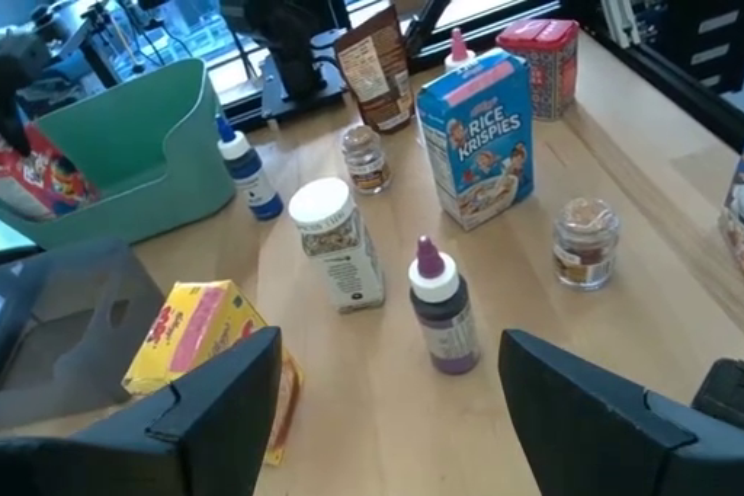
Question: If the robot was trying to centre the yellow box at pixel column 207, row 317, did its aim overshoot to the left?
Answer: no

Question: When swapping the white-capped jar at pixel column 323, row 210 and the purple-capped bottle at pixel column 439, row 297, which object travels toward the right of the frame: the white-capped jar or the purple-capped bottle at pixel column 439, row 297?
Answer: the white-capped jar

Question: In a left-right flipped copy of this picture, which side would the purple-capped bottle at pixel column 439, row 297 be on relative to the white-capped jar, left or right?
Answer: left

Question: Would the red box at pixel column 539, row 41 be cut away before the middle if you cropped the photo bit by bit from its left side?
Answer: no

